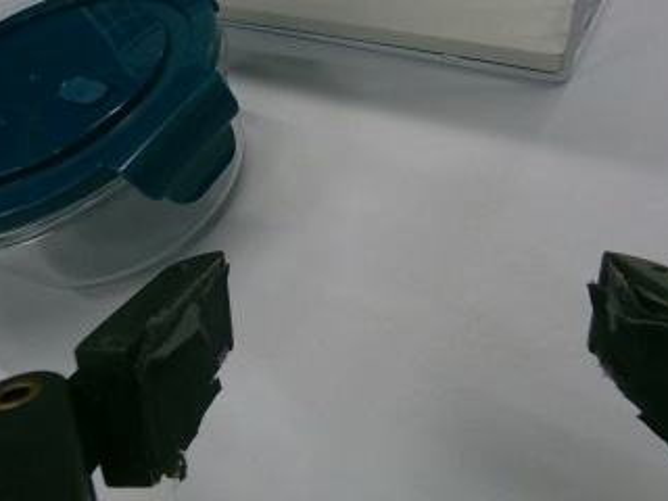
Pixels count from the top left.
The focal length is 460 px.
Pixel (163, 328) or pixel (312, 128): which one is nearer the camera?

Pixel (163, 328).

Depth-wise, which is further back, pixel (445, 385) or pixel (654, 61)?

Pixel (654, 61).

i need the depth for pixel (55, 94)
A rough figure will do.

Approximately 18 centimetres.

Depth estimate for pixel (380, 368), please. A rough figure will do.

Approximately 16 centimetres.

